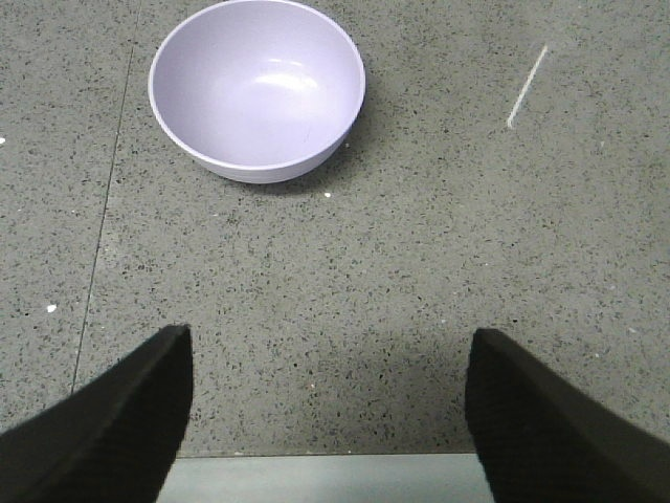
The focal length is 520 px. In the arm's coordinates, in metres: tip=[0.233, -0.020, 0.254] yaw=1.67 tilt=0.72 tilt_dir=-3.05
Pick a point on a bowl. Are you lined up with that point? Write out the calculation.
Bowl: at (257, 81)
Going straight down, the gripper lands at: (322, 399)
Error right in the image ≈ -0.052 m
Error up in the image ≈ 0.217 m
Image right, in the arm's axes = (cos(yaw), sin(yaw)) = (cos(1.67), sin(1.67)) = (-0.099, 0.995)
Image up, in the arm's axes = (-sin(yaw), cos(yaw)) = (-0.995, -0.099)
Move = error right * image right + error up * image up = -0.052 * (-0.099, 0.995) + 0.217 * (-0.995, -0.099) = (-0.211, -0.073) m
New position = tip + move = (0.233, -0.020) + (-0.211, -0.073) = (0.022, -0.093) m
Distance to move = sqrt((-0.211)^2 + (-0.073)^2) = 0.223 m
Lined up (within 0.02 m)? 0.223 >= 0.02, so no
